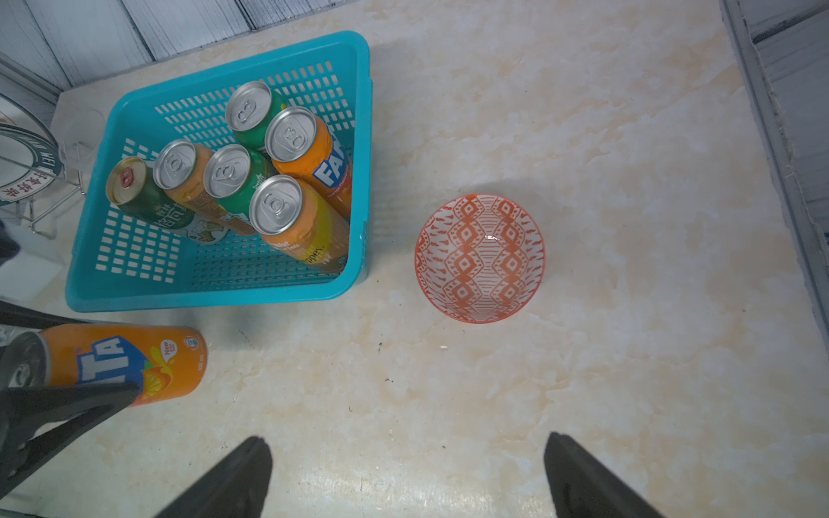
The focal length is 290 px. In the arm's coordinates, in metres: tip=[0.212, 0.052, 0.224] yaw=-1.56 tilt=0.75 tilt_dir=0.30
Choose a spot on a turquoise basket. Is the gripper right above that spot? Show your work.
Turquoise basket: pixel (136, 268)
Going straight down, the gripper lands at: (462, 381)
Gap right in the picture: about -0.392 m
Gap up in the picture: about 0.116 m
Picture right, in the arm's axes = (cos(yaw), sin(yaw)) = (cos(-1.56), sin(-1.56)) = (0.011, -1.000)
Picture up, in the arm's axes = (-sin(yaw), cos(yaw)) = (1.000, 0.011)
Move = gap right * picture right + gap up * picture up = -0.392 * (0.011, -1.000) + 0.116 * (1.000, 0.011) = (0.112, 0.393) m
Target = tip + move = (0.212, 0.052) + (0.112, 0.393) = (0.324, 0.445) m
Distance to move = sqrt(0.112^2 + 0.393^2) = 0.409 m
Lined up (within 0.02 m)? 0.409 >= 0.02, so no
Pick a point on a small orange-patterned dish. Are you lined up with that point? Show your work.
Small orange-patterned dish: pixel (479, 252)
Going straight down, the gripper lands at: (462, 381)
Gap right in the picture: about 0.022 m
Gap up in the picture: about 0.122 m
Picture right, in the arm's axes = (cos(yaw), sin(yaw)) = (cos(-1.56), sin(-1.56)) = (0.011, -1.000)
Picture up, in the arm's axes = (-sin(yaw), cos(yaw)) = (1.000, 0.011)
Move = gap right * picture right + gap up * picture up = 0.022 * (0.011, -1.000) + 0.122 * (1.000, 0.011) = (0.122, -0.021) m
Target = tip + move = (0.212, 0.052) + (0.122, -0.021) = (0.334, 0.031) m
Distance to move = sqrt(0.122^2 + (-0.021)^2) = 0.124 m
Lined up (within 0.02 m)? 0.124 >= 0.02, so no
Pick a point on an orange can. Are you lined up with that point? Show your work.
Orange can: pixel (303, 146)
Going straight down, the gripper lands at: (462, 381)
Gap right in the picture: about -0.126 m
Gap up in the picture: about 0.192 m
Picture right, in the arm's axes = (cos(yaw), sin(yaw)) = (cos(-1.56), sin(-1.56)) = (0.011, -1.000)
Picture up, in the arm's axes = (-sin(yaw), cos(yaw)) = (1.000, 0.011)
Move = gap right * picture right + gap up * picture up = -0.126 * (0.011, -1.000) + 0.192 * (1.000, 0.011) = (0.191, 0.128) m
Target = tip + move = (0.212, 0.052) + (0.191, 0.128) = (0.403, 0.180) m
Distance to move = sqrt(0.191^2 + 0.128^2) = 0.230 m
Lined up (within 0.02 m)? 0.230 >= 0.02, so no
